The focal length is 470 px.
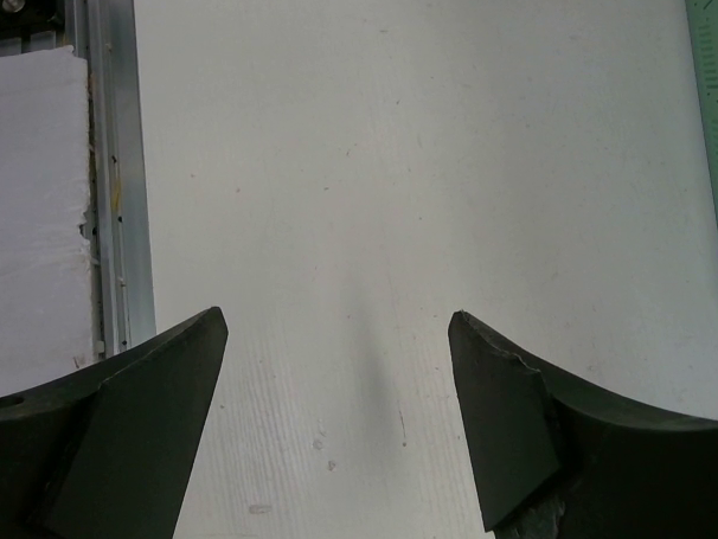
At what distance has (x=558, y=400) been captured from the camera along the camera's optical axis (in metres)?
0.08

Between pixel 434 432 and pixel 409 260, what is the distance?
0.12 metres

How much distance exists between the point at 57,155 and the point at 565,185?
0.39 meters

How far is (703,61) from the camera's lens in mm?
344

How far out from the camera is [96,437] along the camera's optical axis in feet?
0.25

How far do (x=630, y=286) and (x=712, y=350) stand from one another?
6.3cm

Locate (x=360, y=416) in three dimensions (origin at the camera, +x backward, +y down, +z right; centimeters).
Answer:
(-30.0, 9.5, 0.1)

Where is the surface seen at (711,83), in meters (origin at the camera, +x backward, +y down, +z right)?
(-0.335, -0.135, 0.255)

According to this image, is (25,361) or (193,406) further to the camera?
(25,361)

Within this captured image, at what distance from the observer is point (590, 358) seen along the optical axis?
0.30 m

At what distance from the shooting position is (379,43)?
373 mm

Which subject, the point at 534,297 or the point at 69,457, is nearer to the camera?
the point at 69,457

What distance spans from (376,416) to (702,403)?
0.681ft

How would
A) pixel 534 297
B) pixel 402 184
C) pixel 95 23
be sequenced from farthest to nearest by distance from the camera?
pixel 95 23 → pixel 402 184 → pixel 534 297

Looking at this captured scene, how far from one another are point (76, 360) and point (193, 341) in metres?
0.25

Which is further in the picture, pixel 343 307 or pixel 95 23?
pixel 95 23

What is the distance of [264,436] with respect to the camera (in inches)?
11.77

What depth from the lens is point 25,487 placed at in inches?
2.39

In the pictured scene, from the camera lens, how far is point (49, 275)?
330 millimetres

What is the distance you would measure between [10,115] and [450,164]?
1.152 ft

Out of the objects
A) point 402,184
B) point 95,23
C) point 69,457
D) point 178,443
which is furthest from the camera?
point 95,23

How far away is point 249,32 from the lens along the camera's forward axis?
0.38 m

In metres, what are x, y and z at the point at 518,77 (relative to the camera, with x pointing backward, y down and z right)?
(-0.359, -0.149, 0.124)
